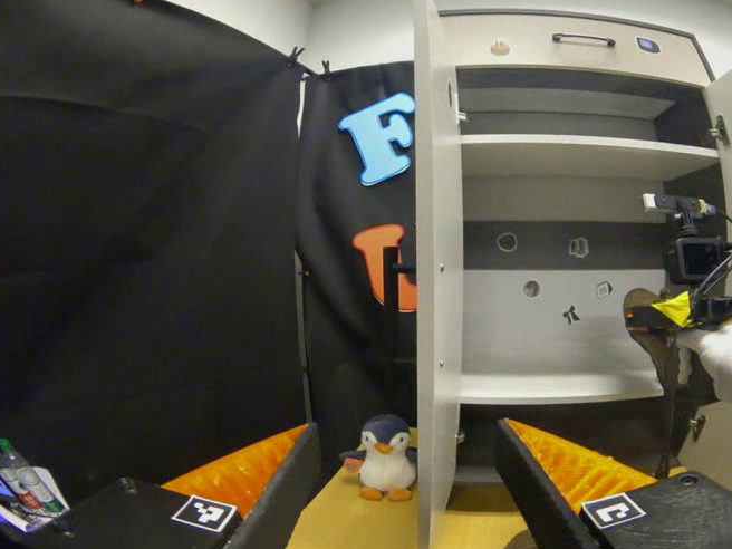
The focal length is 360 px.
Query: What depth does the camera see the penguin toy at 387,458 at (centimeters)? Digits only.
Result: 61.9
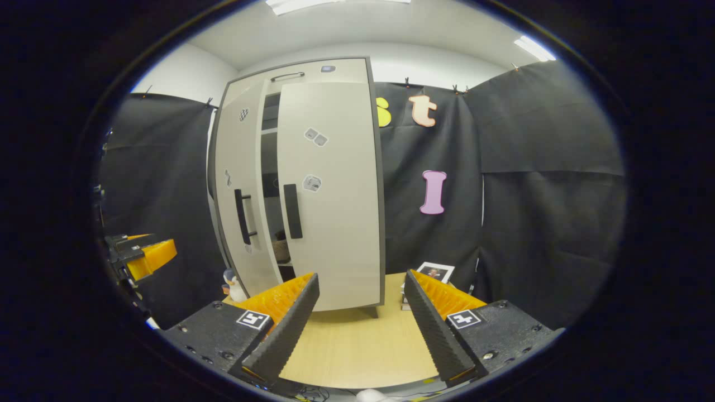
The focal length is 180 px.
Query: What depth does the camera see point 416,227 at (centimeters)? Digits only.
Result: 103.6
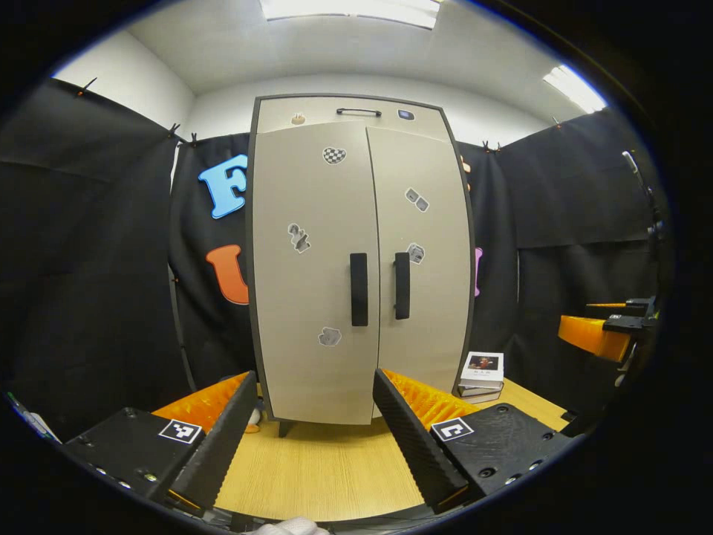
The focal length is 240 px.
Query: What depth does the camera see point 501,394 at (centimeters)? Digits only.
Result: 63.1
